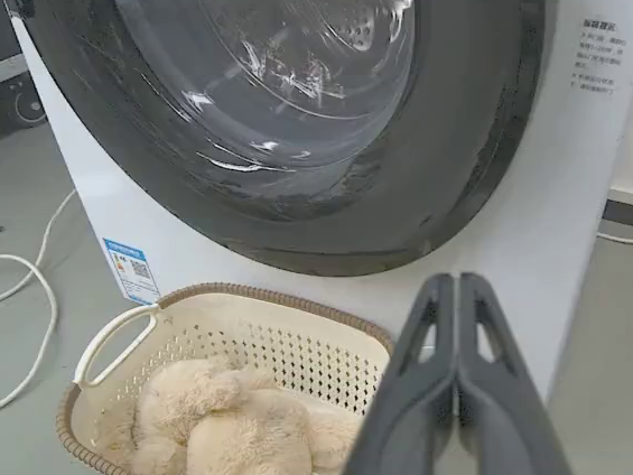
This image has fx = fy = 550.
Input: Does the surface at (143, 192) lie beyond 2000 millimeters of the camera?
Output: No.
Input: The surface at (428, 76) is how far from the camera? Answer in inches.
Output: 14.8 inches.
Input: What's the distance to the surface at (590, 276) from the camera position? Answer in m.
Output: 0.851 meters.
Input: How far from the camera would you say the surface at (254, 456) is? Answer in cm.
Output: 54.3 centimeters.
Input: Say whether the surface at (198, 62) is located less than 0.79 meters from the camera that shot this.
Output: Yes.
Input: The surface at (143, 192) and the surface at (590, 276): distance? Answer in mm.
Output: 675 millimeters.
